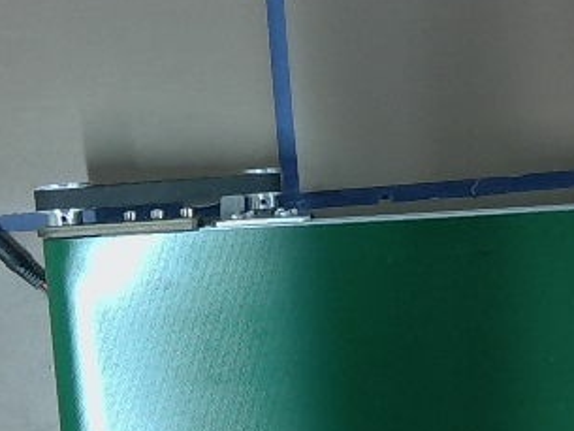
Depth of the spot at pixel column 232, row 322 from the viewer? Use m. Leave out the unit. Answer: 0.437
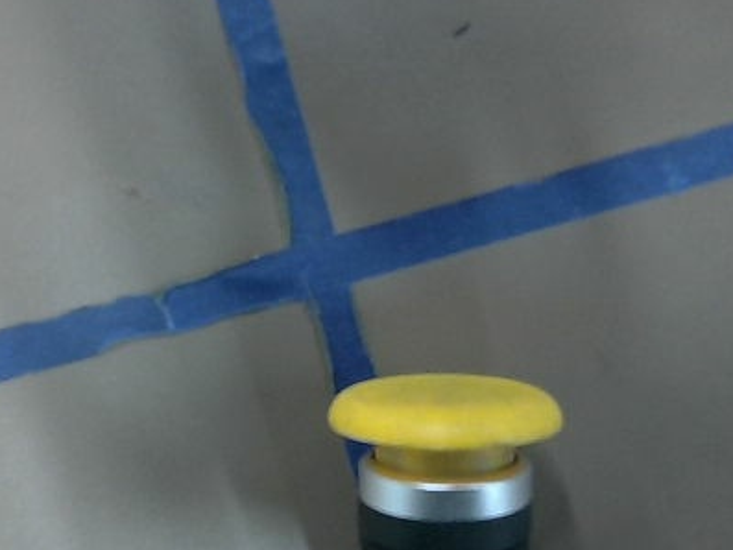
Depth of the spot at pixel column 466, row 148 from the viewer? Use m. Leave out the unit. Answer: 0.170
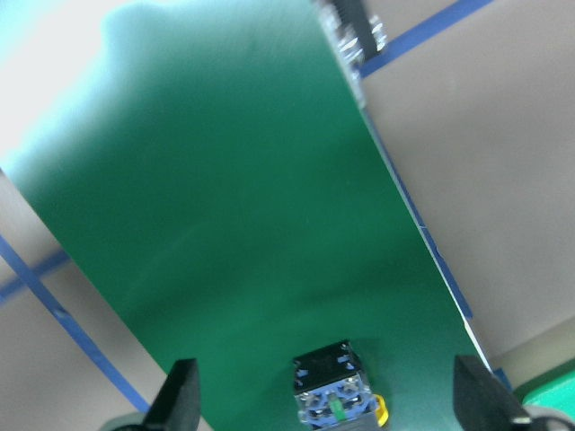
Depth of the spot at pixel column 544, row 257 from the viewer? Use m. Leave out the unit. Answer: 0.286
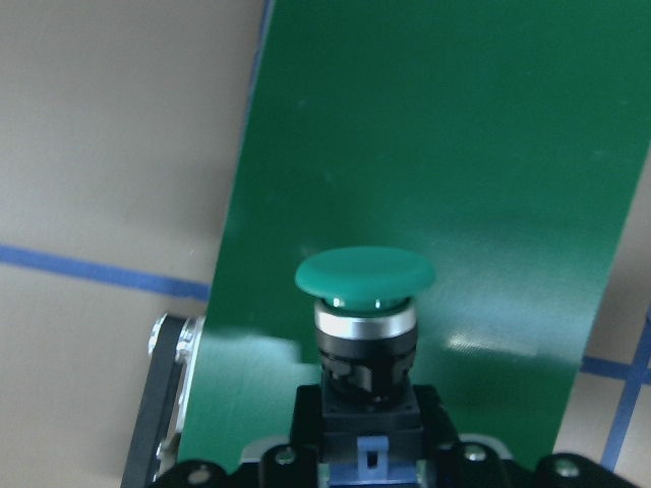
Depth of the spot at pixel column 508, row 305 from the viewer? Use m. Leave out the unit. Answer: 0.183
